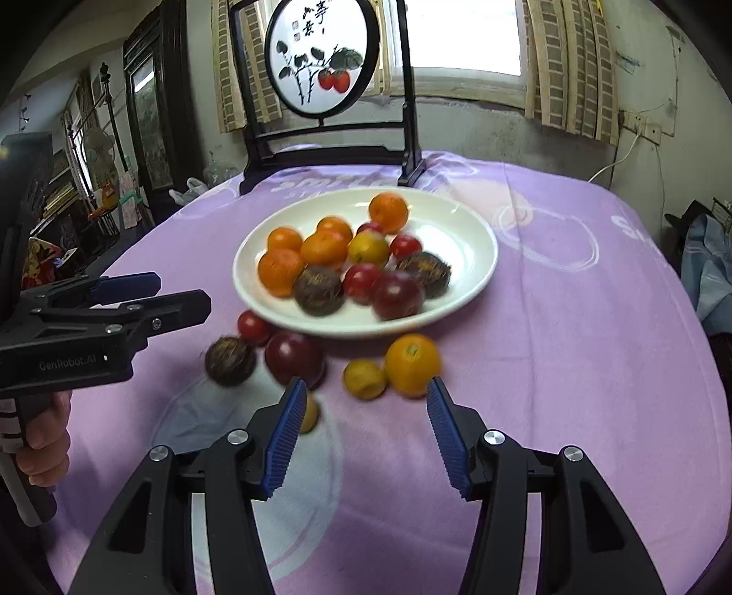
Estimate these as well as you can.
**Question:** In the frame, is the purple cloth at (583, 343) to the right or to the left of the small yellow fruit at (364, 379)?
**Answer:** right

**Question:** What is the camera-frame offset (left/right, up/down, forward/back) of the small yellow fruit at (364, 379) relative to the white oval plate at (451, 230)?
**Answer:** left: 0.095 metres; down: 0.131 metres; back: 0.127 metres

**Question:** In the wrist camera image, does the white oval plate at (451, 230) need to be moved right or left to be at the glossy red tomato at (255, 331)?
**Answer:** left

